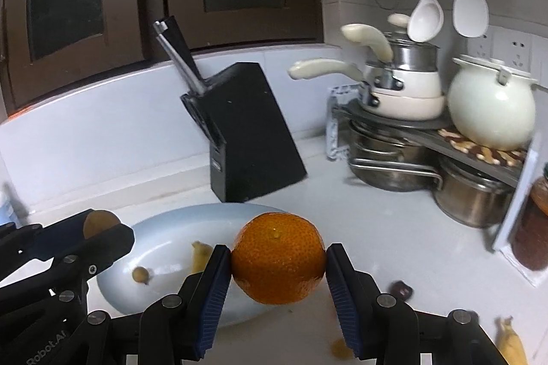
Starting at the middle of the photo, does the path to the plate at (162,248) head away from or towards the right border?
Away from.

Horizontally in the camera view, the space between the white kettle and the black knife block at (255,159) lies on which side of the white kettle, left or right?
Left.

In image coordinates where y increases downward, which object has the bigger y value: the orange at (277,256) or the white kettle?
The orange.

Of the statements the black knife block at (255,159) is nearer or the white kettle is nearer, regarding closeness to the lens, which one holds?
The white kettle is nearer.

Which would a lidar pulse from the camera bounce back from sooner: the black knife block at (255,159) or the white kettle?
The white kettle.

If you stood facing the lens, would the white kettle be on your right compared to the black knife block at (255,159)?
No.

